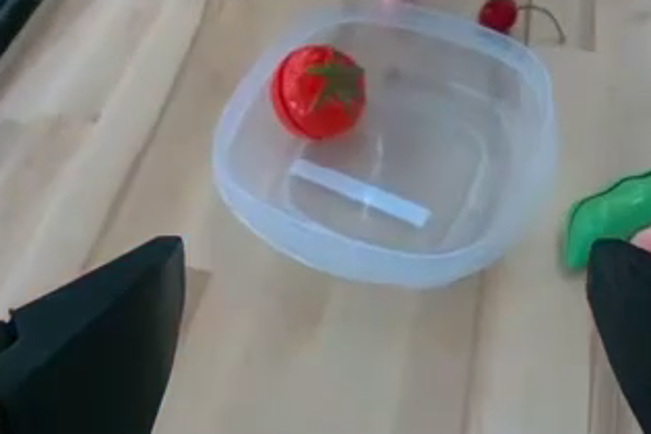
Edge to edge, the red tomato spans 2.1 in.
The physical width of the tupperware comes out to 7.2 in.
